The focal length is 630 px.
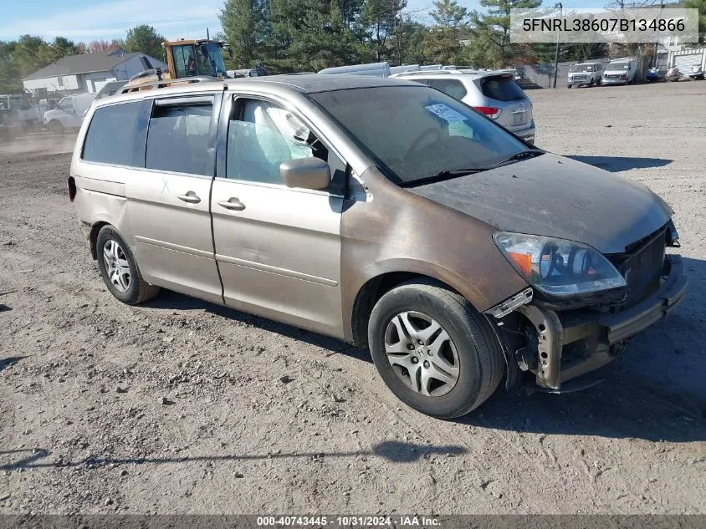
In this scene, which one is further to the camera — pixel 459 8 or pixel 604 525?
pixel 459 8

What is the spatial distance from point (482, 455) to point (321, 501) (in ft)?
2.87

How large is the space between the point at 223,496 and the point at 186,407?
1002mm

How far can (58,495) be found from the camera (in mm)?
3155

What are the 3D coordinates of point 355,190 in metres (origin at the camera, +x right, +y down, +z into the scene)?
(0.01, -0.44, 3.69)

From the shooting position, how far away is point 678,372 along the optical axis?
388 centimetres

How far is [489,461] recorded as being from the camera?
3200 millimetres

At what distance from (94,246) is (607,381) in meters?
4.66

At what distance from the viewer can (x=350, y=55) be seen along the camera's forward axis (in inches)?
2003

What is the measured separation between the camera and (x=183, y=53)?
23.3 metres

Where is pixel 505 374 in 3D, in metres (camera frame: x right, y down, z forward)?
(0.84, 0.61, 3.43)

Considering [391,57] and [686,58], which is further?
[391,57]

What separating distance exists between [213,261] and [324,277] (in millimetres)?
1072

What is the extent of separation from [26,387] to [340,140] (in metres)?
2.78

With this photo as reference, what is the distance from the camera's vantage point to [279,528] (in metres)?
2.85

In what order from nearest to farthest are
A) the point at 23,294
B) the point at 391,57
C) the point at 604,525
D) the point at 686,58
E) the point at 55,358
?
1. the point at 604,525
2. the point at 55,358
3. the point at 23,294
4. the point at 686,58
5. the point at 391,57

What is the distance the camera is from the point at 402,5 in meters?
57.7

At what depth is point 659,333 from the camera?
436 cm

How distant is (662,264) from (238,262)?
8.96 ft

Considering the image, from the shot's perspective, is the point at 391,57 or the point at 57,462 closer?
the point at 57,462

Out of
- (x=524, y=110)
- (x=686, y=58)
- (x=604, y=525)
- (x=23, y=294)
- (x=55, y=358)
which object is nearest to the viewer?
(x=604, y=525)

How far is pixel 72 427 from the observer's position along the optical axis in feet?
12.4

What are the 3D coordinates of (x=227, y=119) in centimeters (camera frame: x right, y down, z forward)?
(-88, -102, 440)
